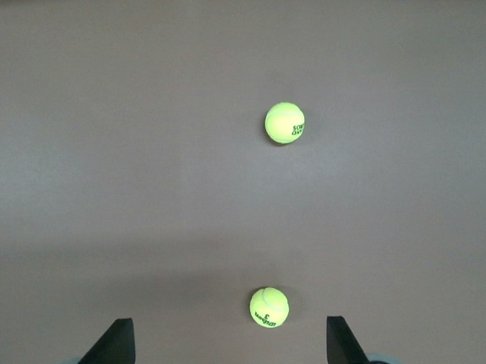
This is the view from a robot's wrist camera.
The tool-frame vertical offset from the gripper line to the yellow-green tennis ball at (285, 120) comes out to 151 millimetres up.
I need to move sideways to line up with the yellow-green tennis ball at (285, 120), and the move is 67 millimetres right.
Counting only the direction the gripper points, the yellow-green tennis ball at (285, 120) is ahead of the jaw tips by 380 millimetres.
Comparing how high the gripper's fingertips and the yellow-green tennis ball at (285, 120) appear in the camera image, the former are lower.
